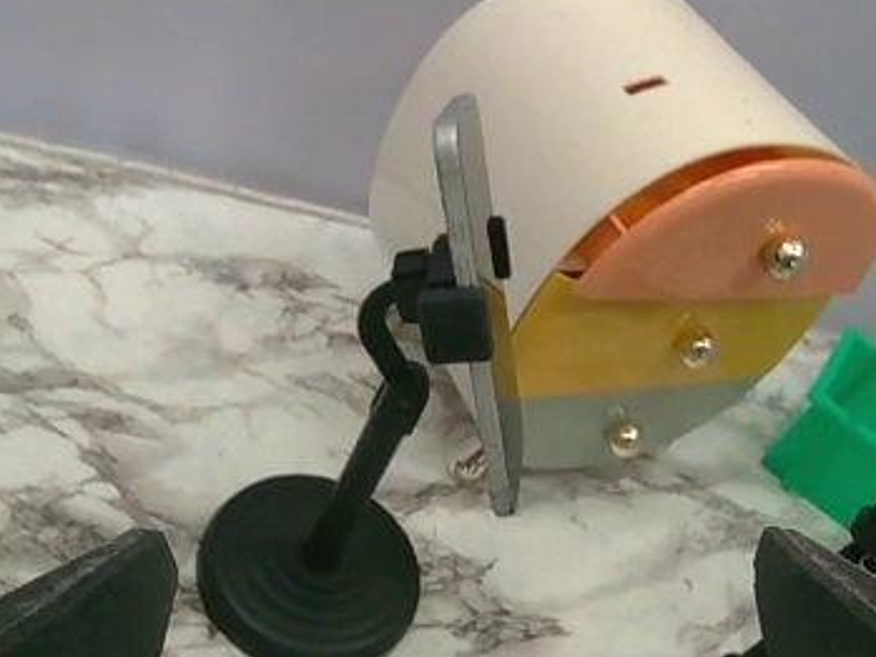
Question: Before grasping the black phone stand near x=307, y=565, does the gripper need to go left?
Answer: Yep.

Question: Distance from the jaw tips to the black phone stand near x=307, y=565 along the approach axis (centimetres)? Digits only.
Answer: 17.7

